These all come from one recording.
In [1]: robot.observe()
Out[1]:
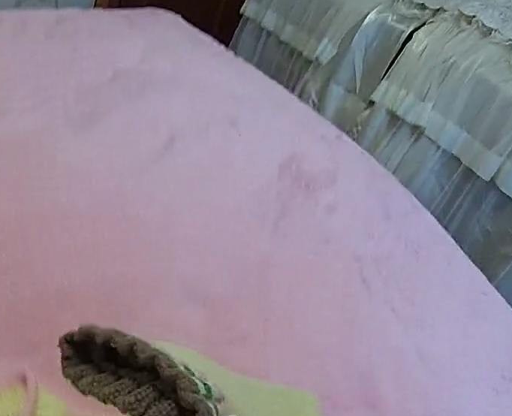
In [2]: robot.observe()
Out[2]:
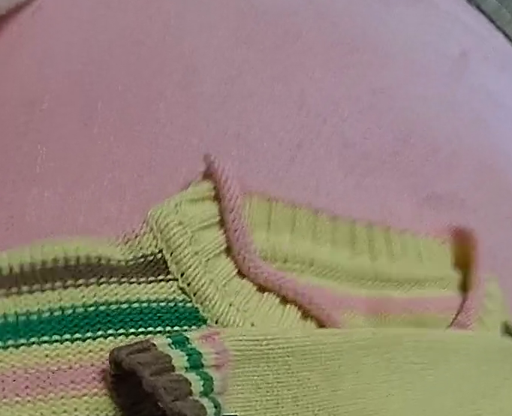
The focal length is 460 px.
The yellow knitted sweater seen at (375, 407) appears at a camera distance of 125mm.
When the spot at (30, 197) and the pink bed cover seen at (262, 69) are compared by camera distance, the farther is the pink bed cover seen at (262, 69).
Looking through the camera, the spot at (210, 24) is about 264mm away.
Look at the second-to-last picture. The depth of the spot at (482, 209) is 1074mm.
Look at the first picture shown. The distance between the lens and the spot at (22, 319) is 302mm.
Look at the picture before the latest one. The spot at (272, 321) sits 382mm from the camera.
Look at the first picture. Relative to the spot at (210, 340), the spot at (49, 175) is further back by 121mm.
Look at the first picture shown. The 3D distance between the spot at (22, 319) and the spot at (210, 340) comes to 146mm.
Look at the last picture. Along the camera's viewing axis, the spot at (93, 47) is 207mm out.
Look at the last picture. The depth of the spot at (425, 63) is 392mm.
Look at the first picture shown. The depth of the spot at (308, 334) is 382mm.
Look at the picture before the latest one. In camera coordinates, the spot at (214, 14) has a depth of 2781mm.
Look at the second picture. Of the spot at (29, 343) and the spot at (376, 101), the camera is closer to the spot at (29, 343).
